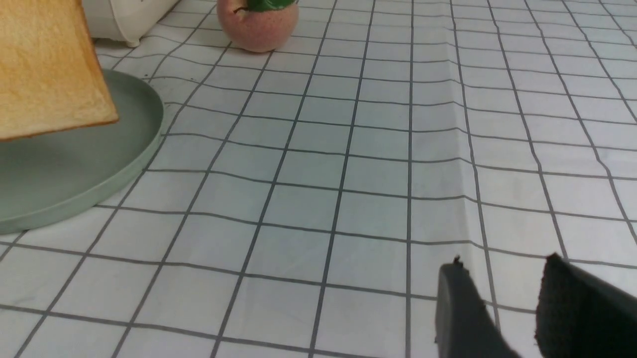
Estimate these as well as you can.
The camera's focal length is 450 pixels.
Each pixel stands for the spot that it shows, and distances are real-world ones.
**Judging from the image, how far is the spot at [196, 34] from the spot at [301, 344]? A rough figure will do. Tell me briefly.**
Around 15 inches, point to point.

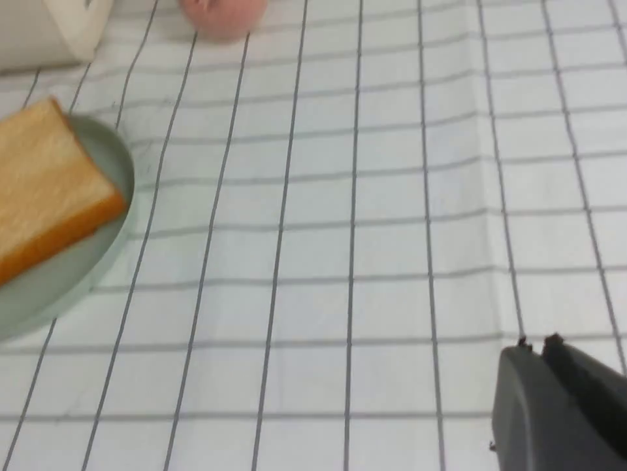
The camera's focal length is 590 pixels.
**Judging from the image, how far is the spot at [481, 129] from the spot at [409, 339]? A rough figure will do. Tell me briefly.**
Around 6 inches, point to point.

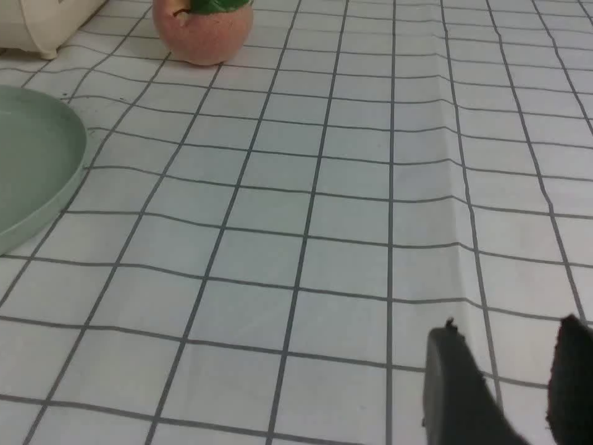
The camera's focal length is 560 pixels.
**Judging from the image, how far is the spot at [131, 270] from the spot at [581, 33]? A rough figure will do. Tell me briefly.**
Around 18 inches, point to point.

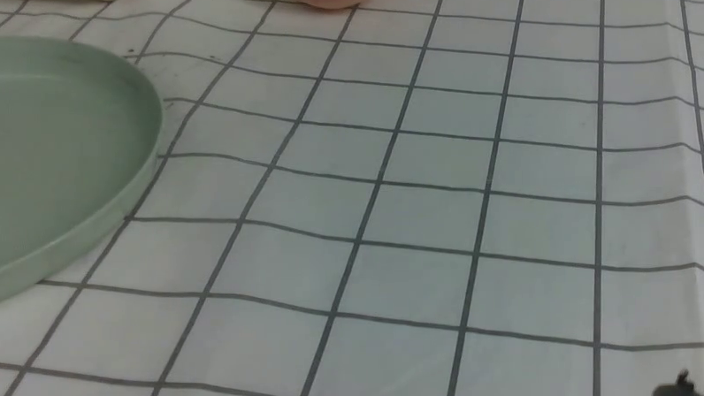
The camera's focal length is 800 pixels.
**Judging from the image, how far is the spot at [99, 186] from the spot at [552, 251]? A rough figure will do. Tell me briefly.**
Around 8 inches, point to point.

